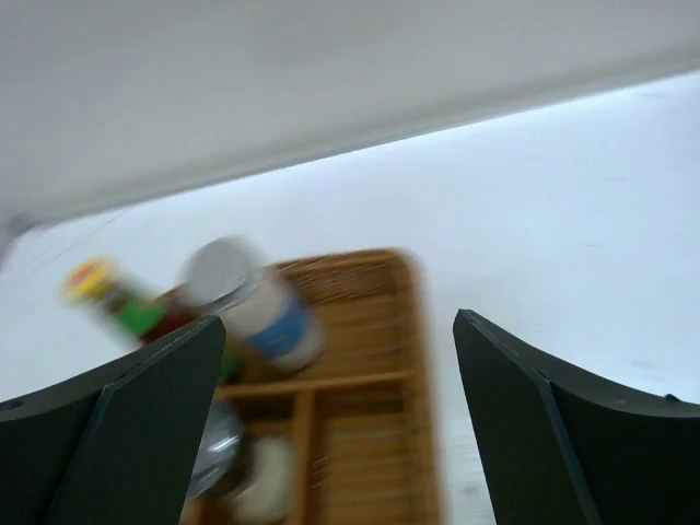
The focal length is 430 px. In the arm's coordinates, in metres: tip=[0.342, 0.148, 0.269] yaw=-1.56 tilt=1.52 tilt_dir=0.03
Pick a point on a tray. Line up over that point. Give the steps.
Tray: at (353, 412)
Going straight down, the gripper lands at: (431, 451)
Gap right in the image ≈ -0.071 m
Gap up in the image ≈ 0.050 m
Image right, in the arm's axes = (cos(yaw), sin(yaw)) = (cos(-1.56), sin(-1.56)) = (0.011, -1.000)
Image up, in the arm's axes = (-sin(yaw), cos(yaw)) = (1.000, 0.011)
Move = gap right × image right + gap up × image up = -0.071 × (0.011, -1.000) + 0.050 × (1.000, 0.011) = (0.049, 0.072) m
New position = tip + move = (0.342, 0.148) + (0.049, 0.072) = (0.391, 0.220) m
Length of the move = √(0.049² + 0.072²) = 0.087 m
Lined up before moving (within 0.02 m)? 0.087 ≥ 0.02, so no
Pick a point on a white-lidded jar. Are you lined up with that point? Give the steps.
White-lidded jar: at (226, 283)
Going straight down, the gripper lands at: (431, 451)
Gap right in the image ≈ -0.118 m
Gap up in the image ≈ 0.101 m
Image right, in the arm's axes = (cos(yaw), sin(yaw)) = (cos(-1.56), sin(-1.56)) = (0.011, -1.000)
Image up, in the arm's axes = (-sin(yaw), cos(yaw)) = (1.000, 0.011)
Move = gap right × image right + gap up × image up = -0.118 × (0.011, -1.000) + 0.101 × (1.000, 0.011) = (0.100, 0.119) m
New position = tip + move = (0.342, 0.148) + (0.100, 0.119) = (0.442, 0.267) m
Length of the move = √(0.100² + 0.119²) = 0.155 m
Lined up (within 0.02 m)? 0.155 ≥ 0.02, so no
